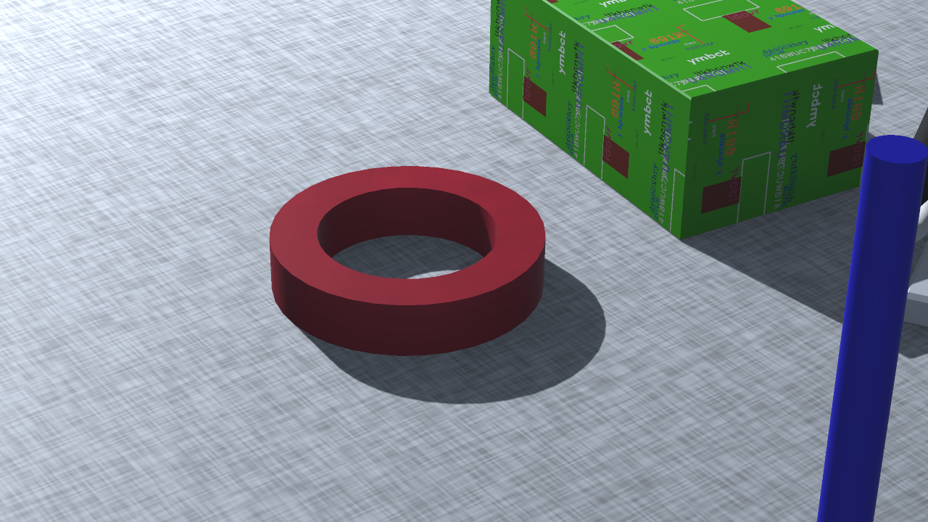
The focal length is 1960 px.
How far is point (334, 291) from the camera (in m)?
0.78
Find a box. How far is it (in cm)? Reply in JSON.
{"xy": [691, 100], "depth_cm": 82.9}
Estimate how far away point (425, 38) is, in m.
1.04
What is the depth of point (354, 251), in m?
0.85
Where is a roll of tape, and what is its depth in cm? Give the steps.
Pixel: (412, 303)
Opposite edges: (270, 261), (544, 261)
Span in the image = 544 − 270 = 274 px
Real span ≈ 11.2 cm
Depth = focal length × real span / span in the image = 1960 × 11.2 / 274 = 80.1 cm
